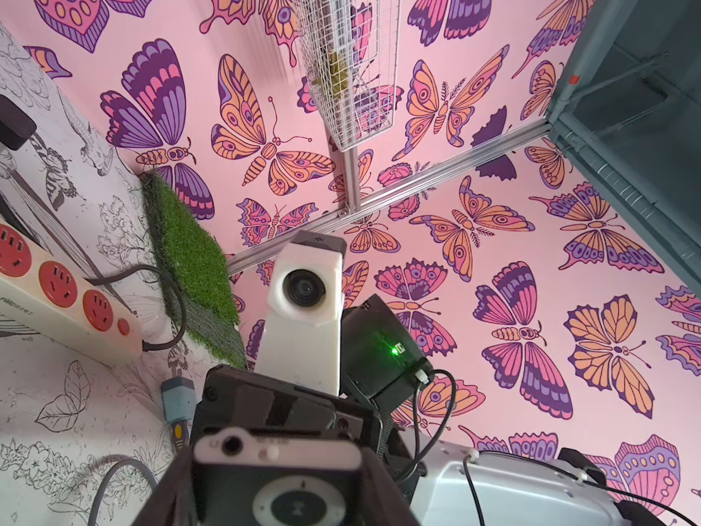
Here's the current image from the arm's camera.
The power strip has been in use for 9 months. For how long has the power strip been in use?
9 months

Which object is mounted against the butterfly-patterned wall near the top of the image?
A white wire basket

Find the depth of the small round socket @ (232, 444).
8.2cm.

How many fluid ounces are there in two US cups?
There are 16 US fluid ounces in two US cups.

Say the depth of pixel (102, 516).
22.9cm.

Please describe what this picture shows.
The picture shows robotic or camera equipment in front of a pink wall covered in butterflies, with a power strip, a patch of artificial grass and a wire basket nearby.

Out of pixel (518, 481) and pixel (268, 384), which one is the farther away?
Pixel (518, 481).

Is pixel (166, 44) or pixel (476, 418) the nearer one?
Pixel (166, 44).

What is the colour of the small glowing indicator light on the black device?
Green

